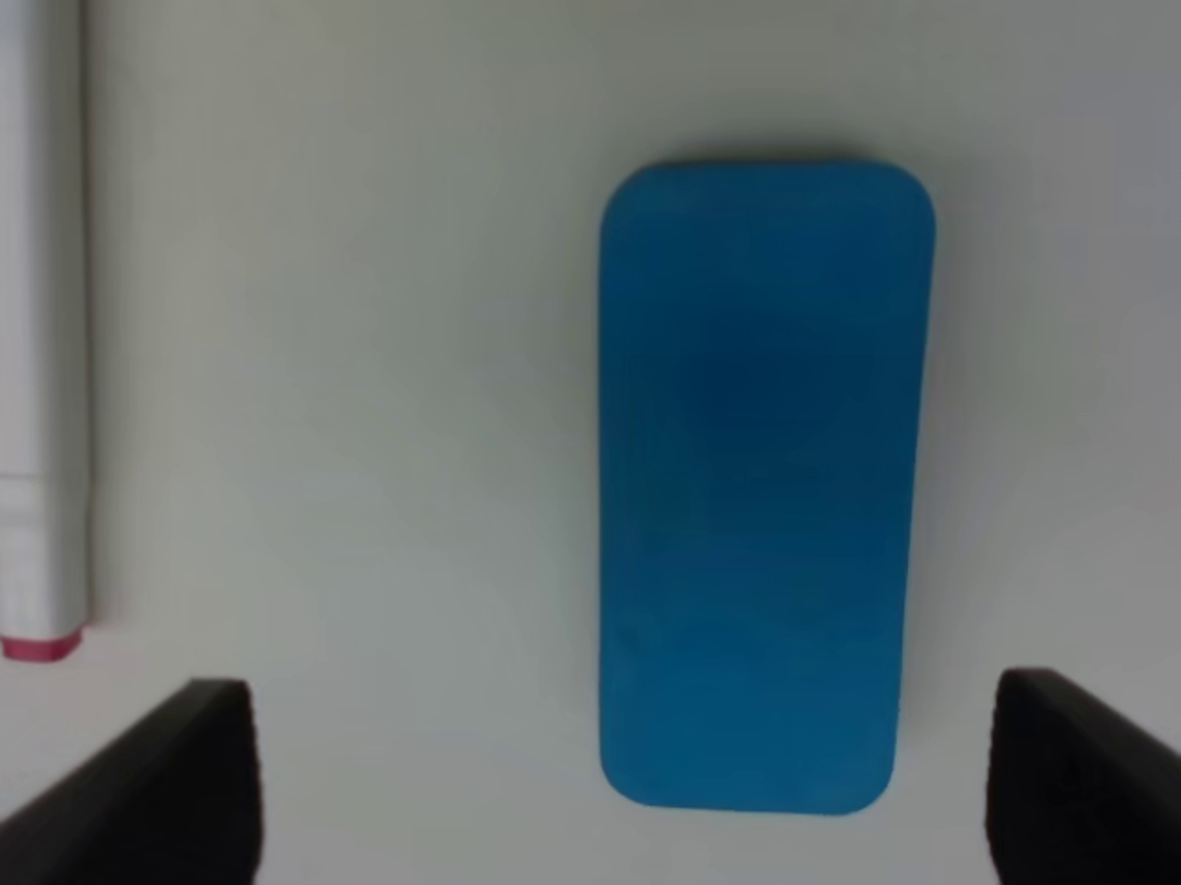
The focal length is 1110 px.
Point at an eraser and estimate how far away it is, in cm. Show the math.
Location: (766, 478)
Opposite edges: (741, 810), (770, 162)
Size in the image = √((770 − 741)² + (810 − 162)²) = 649 px
Real size ≈ 10.8 cm
Distance = focal length × real size / size in the image = 1110 × 10.8 / 649 = 18.5 cm
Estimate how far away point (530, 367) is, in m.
0.192
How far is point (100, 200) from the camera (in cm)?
18.9
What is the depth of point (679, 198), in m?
0.166
